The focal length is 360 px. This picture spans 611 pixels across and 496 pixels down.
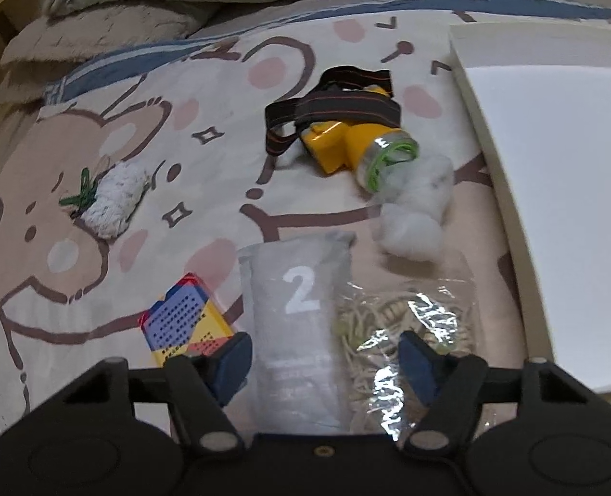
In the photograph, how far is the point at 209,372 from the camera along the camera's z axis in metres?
0.09

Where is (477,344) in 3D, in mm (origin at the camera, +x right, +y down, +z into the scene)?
(92, 52, 172)

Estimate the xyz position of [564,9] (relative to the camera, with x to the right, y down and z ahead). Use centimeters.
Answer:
(33.7, -32.2, 30.0)

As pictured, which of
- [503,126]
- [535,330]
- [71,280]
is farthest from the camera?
[71,280]

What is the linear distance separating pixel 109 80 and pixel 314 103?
41.1cm

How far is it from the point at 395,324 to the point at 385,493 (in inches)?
5.55

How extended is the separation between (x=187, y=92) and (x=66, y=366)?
13.02 inches

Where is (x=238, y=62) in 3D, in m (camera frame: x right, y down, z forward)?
(-0.081, -0.218, 0.377)

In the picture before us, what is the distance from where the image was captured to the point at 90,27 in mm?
441

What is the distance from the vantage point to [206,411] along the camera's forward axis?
65 mm

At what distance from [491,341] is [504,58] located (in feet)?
0.89

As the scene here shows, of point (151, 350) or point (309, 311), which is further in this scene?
point (151, 350)

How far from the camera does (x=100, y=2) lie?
428 mm

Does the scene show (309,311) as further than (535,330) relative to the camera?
Yes

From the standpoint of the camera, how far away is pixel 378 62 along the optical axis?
317 mm

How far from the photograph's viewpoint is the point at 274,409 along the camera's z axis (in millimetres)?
187

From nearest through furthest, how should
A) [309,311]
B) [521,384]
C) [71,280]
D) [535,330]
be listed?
1. [521,384]
2. [535,330]
3. [309,311]
4. [71,280]

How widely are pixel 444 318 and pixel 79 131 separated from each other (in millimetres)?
530

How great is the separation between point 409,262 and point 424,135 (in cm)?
11.9

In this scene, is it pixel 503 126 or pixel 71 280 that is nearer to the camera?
pixel 503 126

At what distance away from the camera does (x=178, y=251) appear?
0.920 feet

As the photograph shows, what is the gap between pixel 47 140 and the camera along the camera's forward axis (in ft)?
1.47

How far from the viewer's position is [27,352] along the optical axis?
10.89 inches
